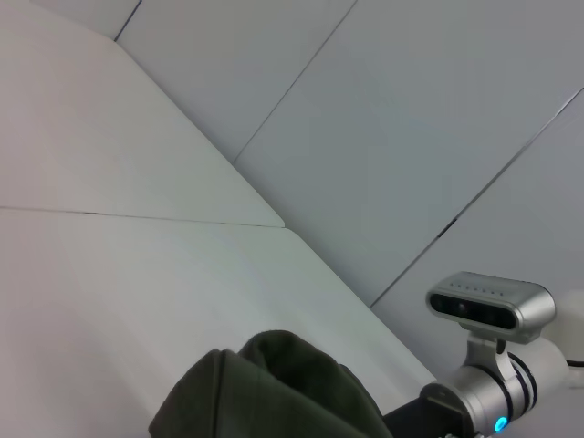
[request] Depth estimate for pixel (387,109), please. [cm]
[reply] It's roughly 95.9 centimeters from the lens.
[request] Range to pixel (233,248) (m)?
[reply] Roughly 0.748 meters.
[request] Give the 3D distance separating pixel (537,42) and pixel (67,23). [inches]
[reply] That's roughly 32.4 inches.
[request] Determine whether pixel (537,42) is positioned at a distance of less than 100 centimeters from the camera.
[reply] Yes.
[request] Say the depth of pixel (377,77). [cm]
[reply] About 96.8 centimeters.
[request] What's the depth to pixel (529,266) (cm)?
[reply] Approximately 86.5 centimeters.
